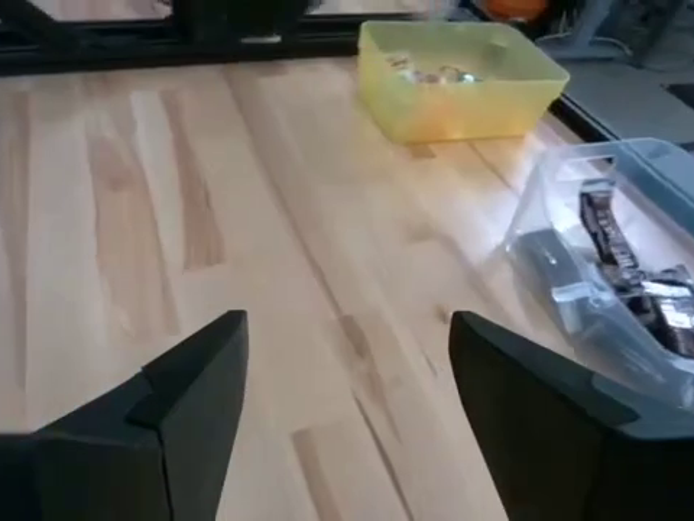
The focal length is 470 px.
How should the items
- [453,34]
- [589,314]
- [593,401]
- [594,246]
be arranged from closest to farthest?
[593,401] < [589,314] < [594,246] < [453,34]

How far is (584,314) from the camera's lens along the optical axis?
32.9cm

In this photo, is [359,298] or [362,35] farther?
[362,35]

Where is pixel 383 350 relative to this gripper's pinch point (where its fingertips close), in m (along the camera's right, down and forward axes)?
(0.019, 0.039, 0.193)

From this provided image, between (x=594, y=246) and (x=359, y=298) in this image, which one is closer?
(x=359, y=298)

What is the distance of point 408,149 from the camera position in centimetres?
45.5

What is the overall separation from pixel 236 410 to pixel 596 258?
37.5cm

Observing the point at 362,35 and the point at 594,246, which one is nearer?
the point at 594,246

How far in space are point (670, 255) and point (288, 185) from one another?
331 mm

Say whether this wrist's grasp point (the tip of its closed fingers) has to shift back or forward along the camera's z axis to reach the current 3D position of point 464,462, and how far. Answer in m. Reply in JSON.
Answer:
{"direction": "forward", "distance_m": 0.155}

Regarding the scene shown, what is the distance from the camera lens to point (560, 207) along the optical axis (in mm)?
412

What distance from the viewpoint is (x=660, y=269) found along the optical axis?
1.326ft

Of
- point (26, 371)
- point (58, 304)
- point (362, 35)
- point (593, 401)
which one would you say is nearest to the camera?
point (593, 401)

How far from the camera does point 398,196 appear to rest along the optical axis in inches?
16.06

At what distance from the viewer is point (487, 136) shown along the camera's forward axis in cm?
49.0

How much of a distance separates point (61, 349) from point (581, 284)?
0.341 meters

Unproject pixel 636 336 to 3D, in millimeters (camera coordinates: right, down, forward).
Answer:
(176, 46, 297)

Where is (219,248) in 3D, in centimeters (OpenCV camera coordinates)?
(-9.3, -0.9, 33.5)

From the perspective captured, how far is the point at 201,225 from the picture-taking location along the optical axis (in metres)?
0.346

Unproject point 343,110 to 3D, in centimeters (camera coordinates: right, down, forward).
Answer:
(-0.5, -15.4, 48.4)

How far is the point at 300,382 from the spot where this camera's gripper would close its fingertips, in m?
0.179

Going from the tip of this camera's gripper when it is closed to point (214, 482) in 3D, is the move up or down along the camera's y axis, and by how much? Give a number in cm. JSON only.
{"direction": "down", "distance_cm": 2.0}

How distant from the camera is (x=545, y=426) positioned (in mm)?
75

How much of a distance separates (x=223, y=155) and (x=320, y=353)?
0.679 feet

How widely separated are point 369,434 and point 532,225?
217mm

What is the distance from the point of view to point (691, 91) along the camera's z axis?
2729mm

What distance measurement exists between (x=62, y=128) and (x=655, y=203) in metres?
0.550
